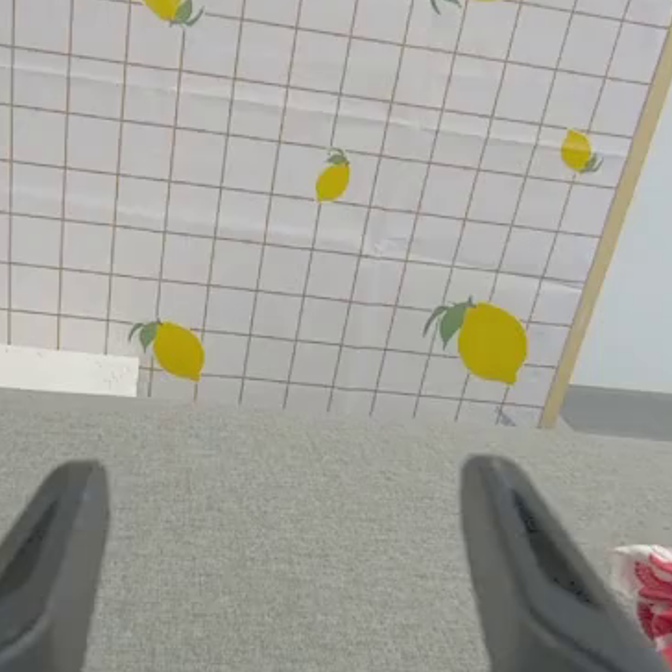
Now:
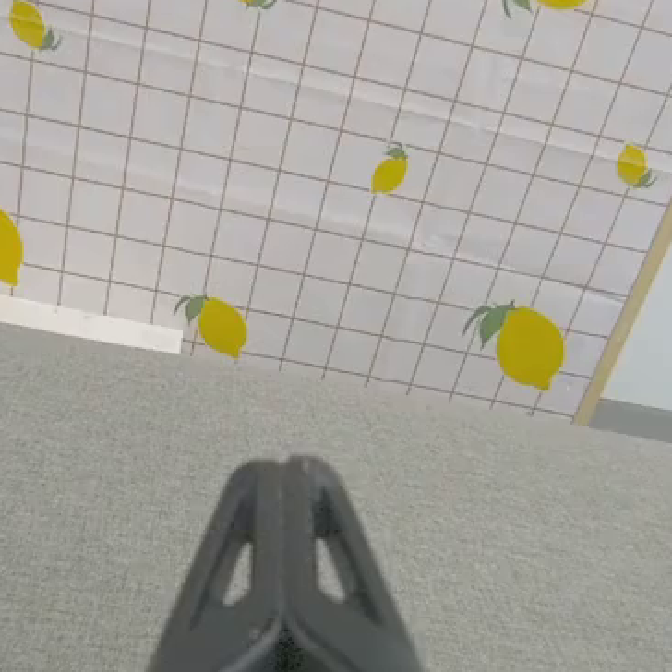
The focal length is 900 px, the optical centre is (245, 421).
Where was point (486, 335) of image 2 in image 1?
[447, 334]
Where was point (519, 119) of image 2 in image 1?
[458, 114]
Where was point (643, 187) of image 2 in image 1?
[589, 172]
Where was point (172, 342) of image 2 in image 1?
[127, 372]
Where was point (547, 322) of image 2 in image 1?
[507, 315]
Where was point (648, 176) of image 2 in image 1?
[594, 160]
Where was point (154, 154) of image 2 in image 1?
[91, 182]
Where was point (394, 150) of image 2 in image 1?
[335, 157]
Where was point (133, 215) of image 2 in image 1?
[76, 245]
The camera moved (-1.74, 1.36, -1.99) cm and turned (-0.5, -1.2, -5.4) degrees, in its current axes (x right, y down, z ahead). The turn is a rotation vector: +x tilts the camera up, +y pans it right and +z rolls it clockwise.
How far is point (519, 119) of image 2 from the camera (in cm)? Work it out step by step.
Same point in image 1: (458, 114)
Lens distortion: small
Corrected for the turn = (458, 114) rotated by (0.5, 1.2, 5.4) degrees = (507, 126)
Shift in x = 507 - 519 = -12 px
Pixels from centre = 507 - 245 = 262 px
Depth = (focal length · move right - pixels from centre · move ahead) / shift = (900 · (-1.74) - 262 · (-1.99)) / (-12) = (-1566 - (-521.38)) / (-12) = -1044.62 / (-12) = 87.1 cm
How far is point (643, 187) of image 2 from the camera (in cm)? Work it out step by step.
Same point in image 1: (589, 172)
Lens distortion: small
Corrected for the turn = (589, 172) rotated by (0.5, 1.2, 5.4) degrees = (634, 196)
Shift in x = 634 - 643 = -9 px, too small to triangulate
Estimated depth ≈ 89.2 cm
